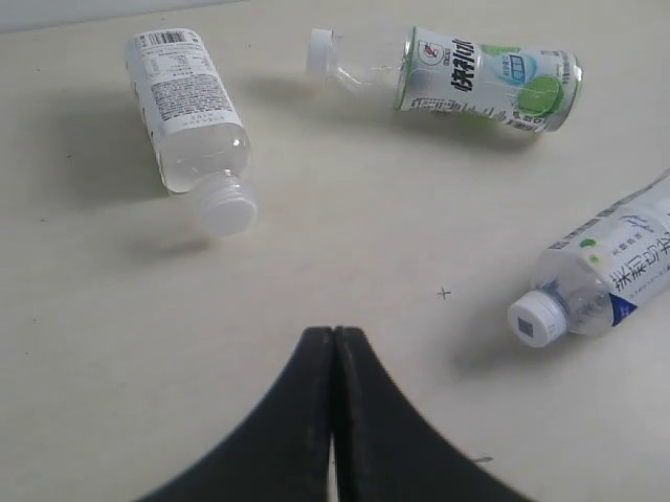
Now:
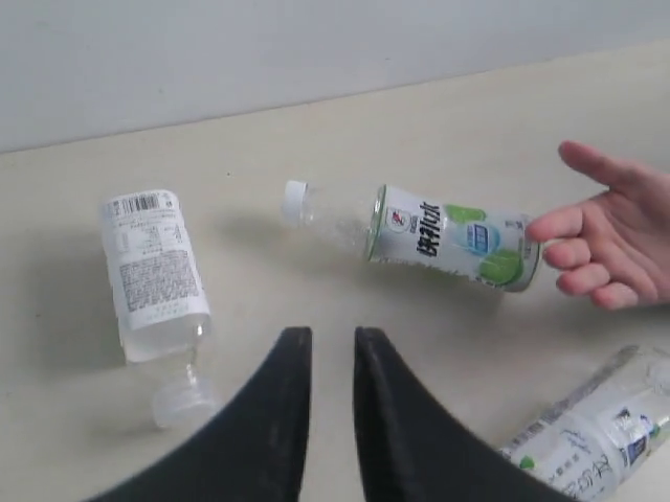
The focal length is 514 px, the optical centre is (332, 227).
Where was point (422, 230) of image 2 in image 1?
[456, 62]
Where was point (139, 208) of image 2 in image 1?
[166, 41]
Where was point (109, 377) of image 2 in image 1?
[145, 207]
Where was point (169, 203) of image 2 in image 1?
[195, 40]
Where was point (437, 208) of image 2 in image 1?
[469, 43]
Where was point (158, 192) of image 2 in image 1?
[183, 30]
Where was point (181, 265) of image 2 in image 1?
[212, 85]
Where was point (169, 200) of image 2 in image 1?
[194, 37]
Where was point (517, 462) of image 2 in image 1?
[575, 245]
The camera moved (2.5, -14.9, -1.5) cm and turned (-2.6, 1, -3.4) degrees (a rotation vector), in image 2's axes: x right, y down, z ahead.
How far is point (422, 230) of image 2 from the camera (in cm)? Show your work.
In image 1: (456, 62)
Lens distortion: small
Corrected for the turn = (456, 62) rotated by (2.6, -1, 3.4) degrees = (459, 44)
Disparity in y = 44 - 230 = -186 px
Pixels from centre = 44 - 227 = -183 px
Depth = (focal length * move down - pixels from centre * move ahead) / disparity = (514 * (-14.9) - (-183) * (-1.5)) / (-186) = (-7658.6 - 274.5) / (-186) = -7933.1 / (-186) = 42.7 cm
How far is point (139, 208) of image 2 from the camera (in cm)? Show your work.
In image 1: (166, 41)
Lens distortion: small
Corrected for the turn = (166, 41) rotated by (2.6, -1, 3.4) degrees = (165, 3)
Disparity in y = 3 - 208 = -205 px
Pixels from centre = 3 - 227 = -224 px
Depth = (focal length * move down - pixels from centre * move ahead) / disparity = (514 * (-14.9) - (-224) * (-1.5)) / (-205) = (-7658.6 - 336) / (-205) = -7994.6 / (-205) = 39.0 cm
